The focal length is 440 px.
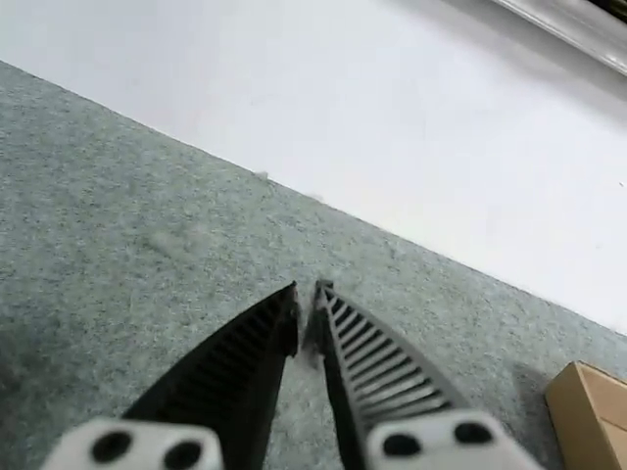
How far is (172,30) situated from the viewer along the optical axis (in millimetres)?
400

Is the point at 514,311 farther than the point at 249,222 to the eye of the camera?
Yes

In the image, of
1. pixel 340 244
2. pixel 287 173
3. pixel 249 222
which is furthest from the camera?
pixel 287 173

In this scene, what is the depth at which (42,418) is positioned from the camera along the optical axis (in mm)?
196

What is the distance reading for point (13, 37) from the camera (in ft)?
1.348

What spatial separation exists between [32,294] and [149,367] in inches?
3.01

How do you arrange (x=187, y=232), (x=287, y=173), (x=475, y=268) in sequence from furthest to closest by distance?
(x=475, y=268) → (x=287, y=173) → (x=187, y=232)

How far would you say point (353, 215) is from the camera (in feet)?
1.586

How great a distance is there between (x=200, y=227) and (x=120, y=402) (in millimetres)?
161

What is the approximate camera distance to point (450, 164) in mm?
449

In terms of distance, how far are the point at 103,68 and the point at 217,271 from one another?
247 millimetres

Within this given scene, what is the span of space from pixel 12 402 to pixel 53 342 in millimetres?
37

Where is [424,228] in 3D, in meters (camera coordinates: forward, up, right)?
(0.489, 0.007, 0.123)

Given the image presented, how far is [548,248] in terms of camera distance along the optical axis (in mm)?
493

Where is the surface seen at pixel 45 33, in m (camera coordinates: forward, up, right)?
(0.407, 0.186, -0.248)

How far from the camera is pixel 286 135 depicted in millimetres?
444

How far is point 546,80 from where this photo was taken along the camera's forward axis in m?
0.402

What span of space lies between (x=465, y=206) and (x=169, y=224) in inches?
11.98

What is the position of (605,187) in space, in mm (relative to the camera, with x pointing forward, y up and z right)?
(452, 49, 298)

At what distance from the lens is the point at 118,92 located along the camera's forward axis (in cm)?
43.1

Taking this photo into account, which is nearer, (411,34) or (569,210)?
(411,34)

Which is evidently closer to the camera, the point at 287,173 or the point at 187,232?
the point at 187,232

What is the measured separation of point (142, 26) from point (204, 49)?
57 millimetres
